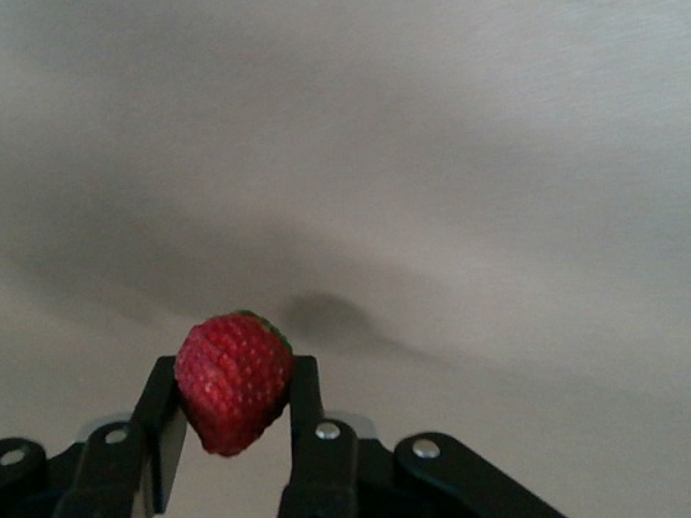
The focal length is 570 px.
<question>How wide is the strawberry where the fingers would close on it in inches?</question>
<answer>1.2 inches</answer>
